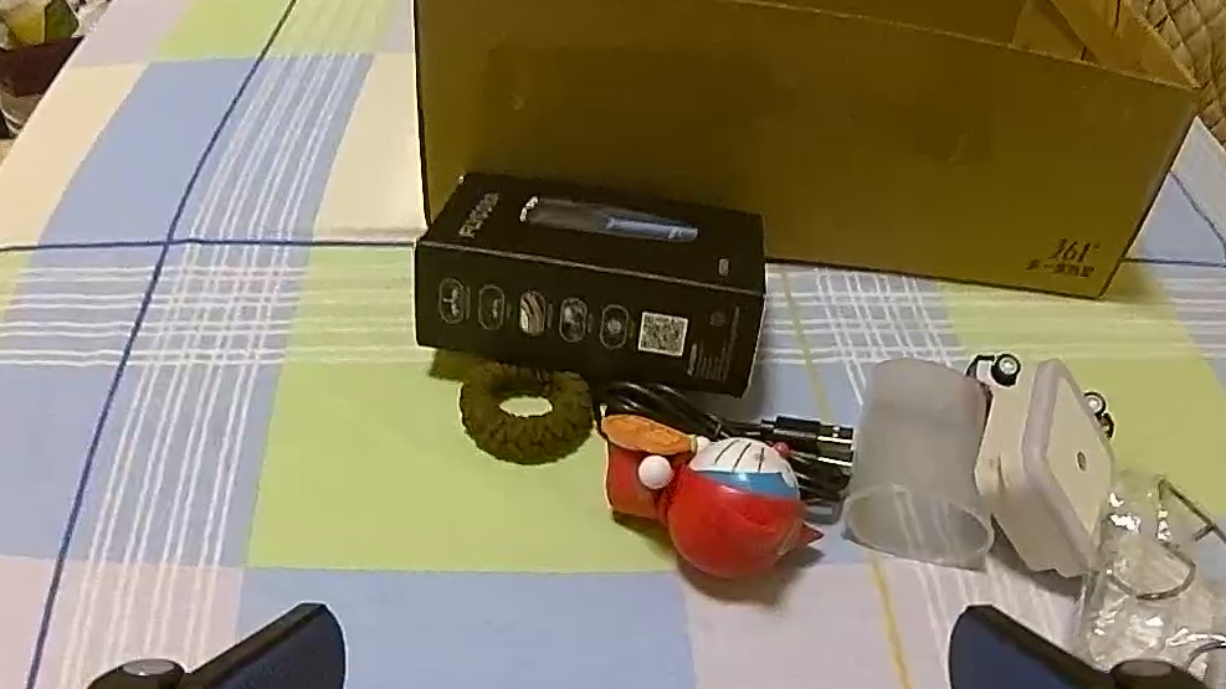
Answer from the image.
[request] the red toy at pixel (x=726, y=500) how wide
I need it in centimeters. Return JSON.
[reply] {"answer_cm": 4.1}
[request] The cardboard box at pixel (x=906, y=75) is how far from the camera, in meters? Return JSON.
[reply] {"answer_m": 0.342}
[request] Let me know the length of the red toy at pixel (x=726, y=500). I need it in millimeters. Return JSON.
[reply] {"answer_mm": 66}
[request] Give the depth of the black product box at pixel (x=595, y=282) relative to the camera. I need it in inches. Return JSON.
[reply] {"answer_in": 12.9}
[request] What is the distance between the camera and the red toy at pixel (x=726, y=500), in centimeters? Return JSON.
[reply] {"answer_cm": 28.4}
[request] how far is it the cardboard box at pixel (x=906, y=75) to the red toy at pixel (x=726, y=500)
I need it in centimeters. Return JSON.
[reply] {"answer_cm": 18.6}
